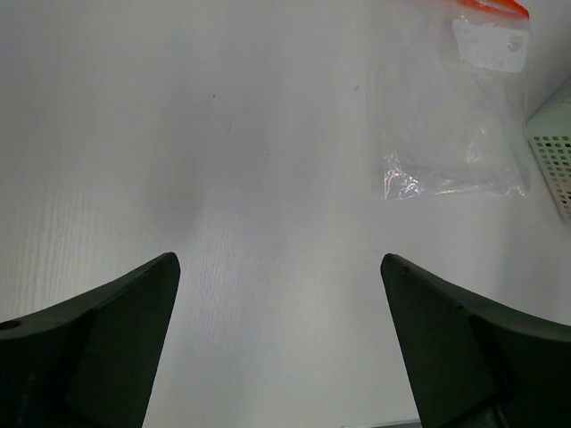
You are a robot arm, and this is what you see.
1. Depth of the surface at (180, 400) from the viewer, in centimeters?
33
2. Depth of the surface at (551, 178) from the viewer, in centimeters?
50
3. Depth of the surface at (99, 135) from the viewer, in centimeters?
29
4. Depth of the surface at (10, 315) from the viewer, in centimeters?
28
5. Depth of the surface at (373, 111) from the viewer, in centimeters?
40
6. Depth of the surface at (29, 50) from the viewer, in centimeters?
27
